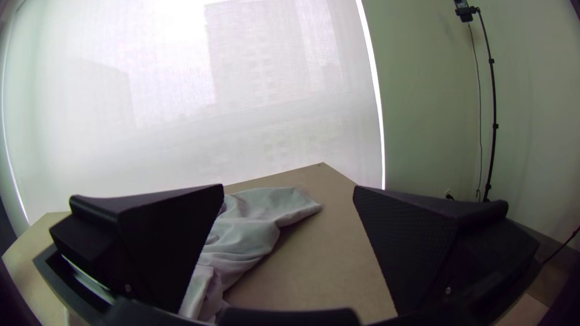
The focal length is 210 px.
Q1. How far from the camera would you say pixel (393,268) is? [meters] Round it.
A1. About 0.06 m from the camera.

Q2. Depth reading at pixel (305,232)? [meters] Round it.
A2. The camera is 0.30 m from pixel (305,232).

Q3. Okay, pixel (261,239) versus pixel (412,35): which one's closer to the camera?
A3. Closer: pixel (261,239)

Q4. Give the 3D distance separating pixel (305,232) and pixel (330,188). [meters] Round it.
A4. The distance is about 0.15 m.

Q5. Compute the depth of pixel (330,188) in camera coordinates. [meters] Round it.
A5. The depth is 0.43 m.

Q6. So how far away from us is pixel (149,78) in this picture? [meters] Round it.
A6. Somewhere near 0.48 m.

